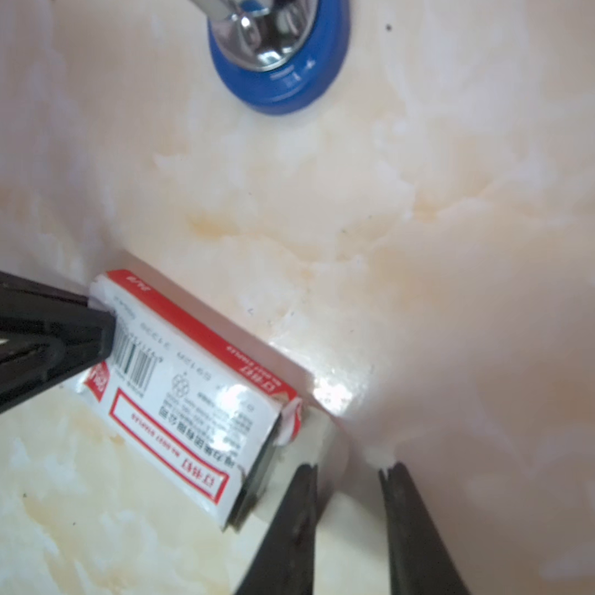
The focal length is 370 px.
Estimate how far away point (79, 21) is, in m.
0.118
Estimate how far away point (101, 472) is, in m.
0.132
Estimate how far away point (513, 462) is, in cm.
8.9
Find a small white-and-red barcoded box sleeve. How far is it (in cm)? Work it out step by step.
Location: (192, 398)
Opposite edges: (132, 438), (214, 332)
Span in the image = √((214 - 132)² + (438 - 332)²) = 134 px
True span ≈ 3.9 cm
Distance from the camera = focal length × true span / span in the image = 370 × 3.9 / 134 = 10.8 cm
